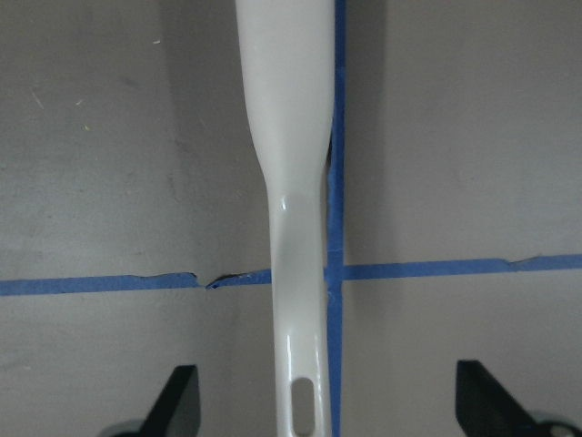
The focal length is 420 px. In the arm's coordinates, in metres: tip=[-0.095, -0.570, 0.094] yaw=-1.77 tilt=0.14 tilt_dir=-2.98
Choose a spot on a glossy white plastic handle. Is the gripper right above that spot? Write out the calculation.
Glossy white plastic handle: at (285, 35)
Spot straight below the gripper: (316, 330)
Gap right in the picture ≈ -0.010 m
Gap up in the picture ≈ 0.125 m
Picture right, in the arm's axes = (cos(yaw), sin(yaw)) = (cos(-1.77), sin(-1.77)) = (-0.198, -0.980)
Picture up, in the arm's axes = (-sin(yaw), cos(yaw)) = (0.980, -0.198)
Move = gap right * picture right + gap up * picture up = -0.010 * (-0.198, -0.980) + 0.125 * (0.980, -0.198) = (0.124, -0.015) m
New position = tip + move = (-0.095, -0.570) + (0.124, -0.015) = (0.029, -0.585) m
Length of the move = sqrt(0.124^2 + (-0.015)^2) = 0.125 m
Lined up (within 0.02 m)? 0.125 >= 0.02, so no
